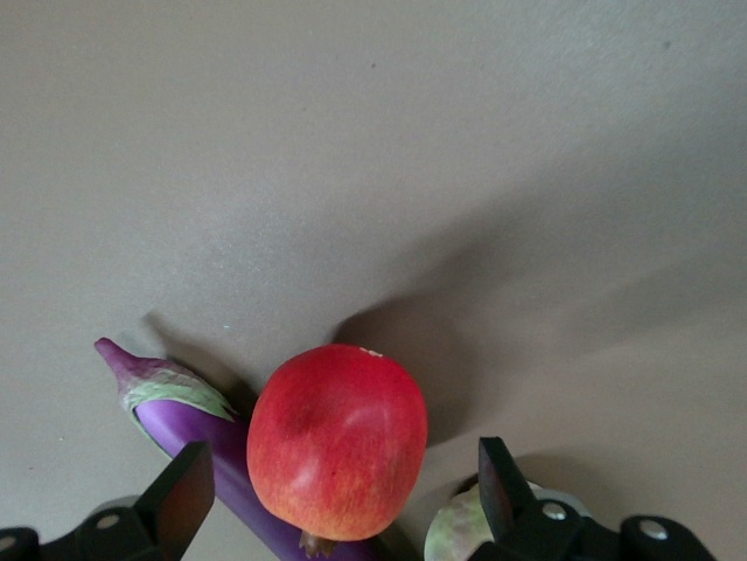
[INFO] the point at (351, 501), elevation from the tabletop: 73mm
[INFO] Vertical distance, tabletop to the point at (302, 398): 60mm
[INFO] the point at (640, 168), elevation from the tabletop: 0mm
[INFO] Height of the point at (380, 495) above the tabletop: 66mm
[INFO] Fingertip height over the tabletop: 61mm
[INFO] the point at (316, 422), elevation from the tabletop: 65mm
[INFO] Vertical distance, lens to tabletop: 195mm
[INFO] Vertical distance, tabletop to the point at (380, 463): 63mm
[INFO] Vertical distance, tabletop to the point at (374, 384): 48mm
